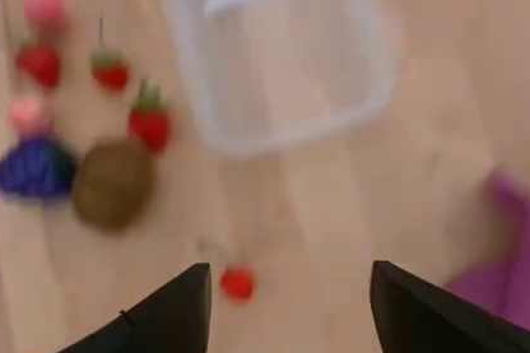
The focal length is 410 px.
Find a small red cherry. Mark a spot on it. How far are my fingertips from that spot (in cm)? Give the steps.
Where the fingertips would meet: at (290, 280), depth: about 10.9 cm
Small red cherry: at (238, 275), depth: about 28.6 cm
Ahead = object depth - fingertip depth = 28.6 - 10.9 = 17.7 cm
Right of the fingertips: about -1.9 cm
Down from the fingertips: about 2.7 cm
Straight-line distance = sqrt(ahead^2 + right^2 + down^2) = sqrt(17.7^2 + (-1.9)^2 + 2.7^2) = 18.0 cm
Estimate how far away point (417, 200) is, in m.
0.282
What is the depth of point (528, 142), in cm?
27.6
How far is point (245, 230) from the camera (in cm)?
29.6
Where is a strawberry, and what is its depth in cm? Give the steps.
Location: (150, 122)
Opposite edges: (132, 111), (171, 126)
Size in the image = sqrt((171 - 132)^2 + (126 - 111)^2) = 42 px
True size: about 2.8 cm
Distance = focal length * true size / size in the image = 410 * 2.8 / 42 = 27.3 cm
